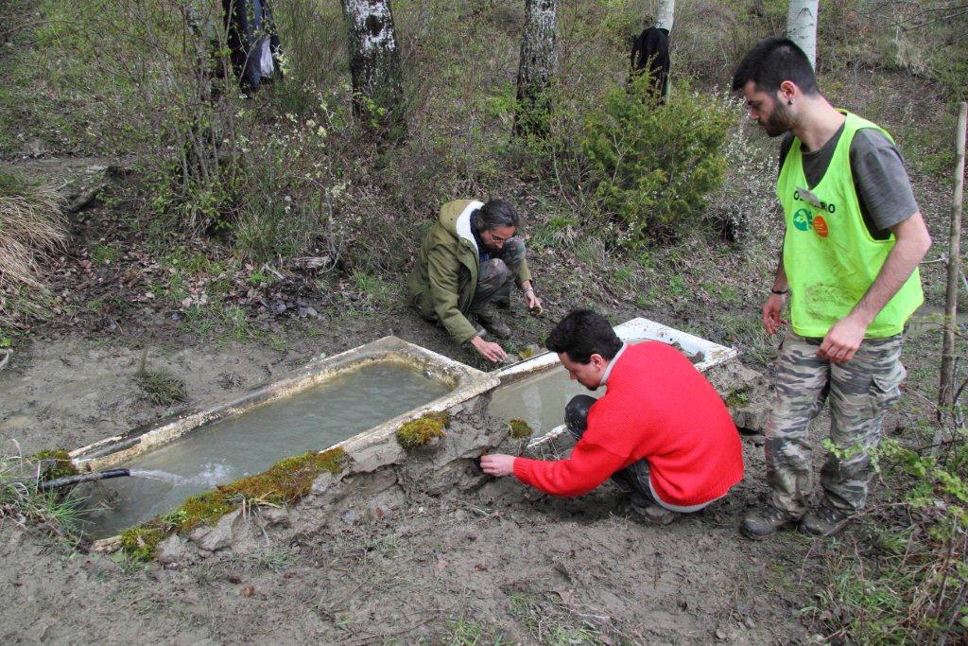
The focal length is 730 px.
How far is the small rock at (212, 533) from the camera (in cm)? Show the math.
Endpoints: (190, 538), (242, 512)
Actual size ≈ 23.6 cm
Size in the image = √((242 - 190)² + (538 - 512)²) = 58 px
Distance = focal length × actual size / size in the image = 730 × 23.6 / 58 = 297.0 cm
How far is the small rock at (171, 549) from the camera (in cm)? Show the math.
Endpoints: (156, 551), (187, 551)
Actual size ≈ 12.3 cm
Size in the image = 187 - 156 = 31 px
Distance = focal length × actual size / size in the image = 730 × 12.3 / 31 = 289.6 cm
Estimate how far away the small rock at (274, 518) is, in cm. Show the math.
Endpoints: (262, 516), (291, 516)
Actual size ≈ 12.2 cm
Size in the image = 291 - 262 = 29 px
Distance = focal length × actual size / size in the image = 730 × 12.2 / 29 = 307.1 cm
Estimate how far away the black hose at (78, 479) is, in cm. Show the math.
Endpoints: (37, 486), (130, 471)
Actual size ≈ 40.0 cm
Size in the image = √((130 - 37)² + (486 - 471)²) = 94 px
Distance = focal length × actual size / size in the image = 730 × 40.0 / 94 = 310.6 cm
